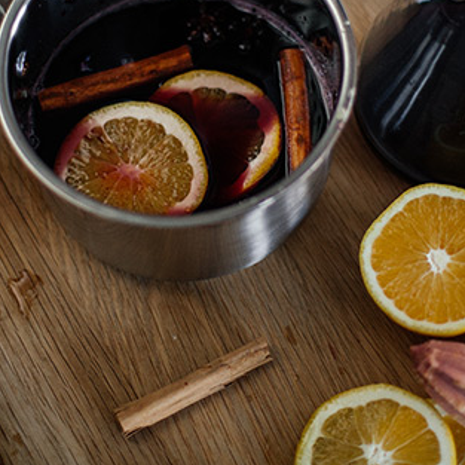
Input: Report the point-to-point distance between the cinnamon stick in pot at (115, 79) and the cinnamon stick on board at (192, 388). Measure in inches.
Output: Around 6.4 in
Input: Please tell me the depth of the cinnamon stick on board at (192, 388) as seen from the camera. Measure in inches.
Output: Around 23.8 in
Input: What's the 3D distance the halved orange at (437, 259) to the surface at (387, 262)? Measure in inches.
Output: Around 1.0 in
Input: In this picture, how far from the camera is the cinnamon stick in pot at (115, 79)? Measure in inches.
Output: Around 25.3 in
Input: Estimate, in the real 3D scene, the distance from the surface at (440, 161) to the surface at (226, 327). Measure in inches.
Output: Around 5.4 in
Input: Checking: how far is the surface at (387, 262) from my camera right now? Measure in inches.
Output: Around 24.3 in
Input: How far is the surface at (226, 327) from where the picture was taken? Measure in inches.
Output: Around 24.6 in
